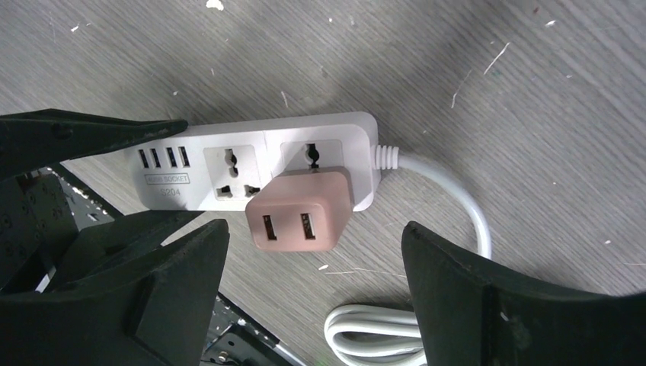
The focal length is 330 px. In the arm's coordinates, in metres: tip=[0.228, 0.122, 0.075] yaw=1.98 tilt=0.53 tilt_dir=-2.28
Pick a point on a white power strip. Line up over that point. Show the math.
White power strip: at (200, 171)
Where the gripper would land: (312, 226)
Offset right in the image ≈ -0.080 m
Offset up in the image ≈ 0.005 m
Image right, in the arm's axes = (cos(yaw), sin(yaw)) = (cos(1.98), sin(1.98)) = (-0.398, 0.917)
Image up, in the arm's axes = (-sin(yaw), cos(yaw)) = (-0.917, -0.398)
Move = offset right * image right + offset up * image up = -0.080 * (-0.398, 0.917) + 0.005 * (-0.917, -0.398) = (0.027, -0.075) m
New position = tip + move = (0.228, 0.122) + (0.027, -0.075) = (0.255, 0.047) m
Distance to move = sqrt(0.027^2 + (-0.075)^2) = 0.080 m
Lined up before the move (within 0.02 m)? 0.080 >= 0.02, so no
